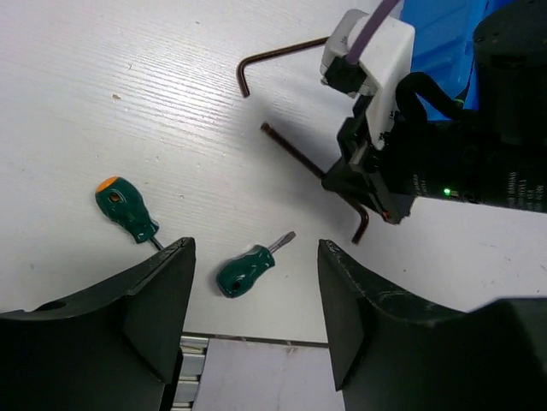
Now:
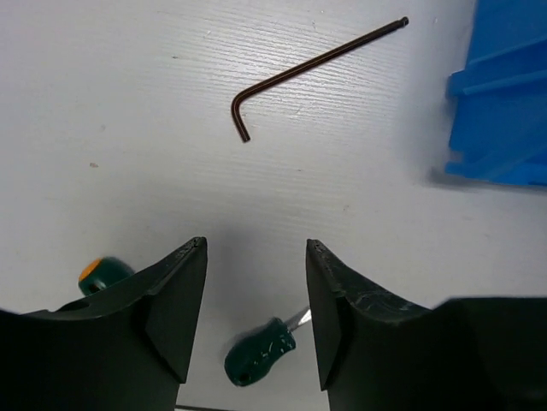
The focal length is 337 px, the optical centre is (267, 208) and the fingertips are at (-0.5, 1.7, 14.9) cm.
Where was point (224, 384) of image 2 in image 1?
[218, 307]
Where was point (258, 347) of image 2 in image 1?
[245, 265]
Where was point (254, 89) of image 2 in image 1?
[255, 57]
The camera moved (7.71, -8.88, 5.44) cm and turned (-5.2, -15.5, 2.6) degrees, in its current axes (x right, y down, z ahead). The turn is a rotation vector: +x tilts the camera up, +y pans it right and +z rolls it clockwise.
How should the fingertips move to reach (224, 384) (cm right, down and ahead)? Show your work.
In image 1: (218, 307)
Lens distortion: small
Corrected for the turn = (218, 307) rotated by (5.2, 15.5, -2.6) degrees = (314, 274)
Disparity in y = 274 - 384 = -110 px
Pixels from centre = 274 - 208 = 66 px
Depth = (focal length × move down - pixels from centre × move ahead) / disparity = (337 × (-8.88) - 66 × 5.44) / (-110) = (-2992.56 - 359.04) / (-110) = -3351.6 / (-110) = 30.5 cm
Right of the camera ≈ -3.9 cm
Down from the camera ≈ 16.1 cm
Offset = (right, down, depth) - fingertips = (-3.9, 16.1, 30.5) - (-0.5, 1.7, 14.9) = (-3.4, 14.4, 15.6) cm
Between the fingers? no
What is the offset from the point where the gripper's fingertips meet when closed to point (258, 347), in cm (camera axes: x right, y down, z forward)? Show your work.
In image 1: (245, 265)
Lens distortion: small
Corrected for the turn = (245, 265) rotated by (5.2, 15.5, -2.6) degrees = (339, 233)
Disparity in y = 233 - 347 = -114 px
Pixels from centre = 233 - 208 = 25 px
Depth = (focal length × move down - pixels from centre × move ahead) / disparity = (337 × (-8.88) - 25 × 5.44) / (-114) = (-2992.56 - 136) / (-114) = -3128.56 / (-114) = 27.4 cm
Right of the camera = (x - centre x) × depth / focal length = (258 - 267) × 27.4 / 337 = -0.7 cm
Down from the camera = (y - centre y) × depth / focal length = (347 - 208) × 27.4 / 337 = 11.3 cm
Offset = (right, down, depth) - fingertips = (-0.7, 11.3, 27.4) - (-0.5, 1.7, 14.9) = (-0.2, 9.6, 12.5) cm
Between the fingers? no
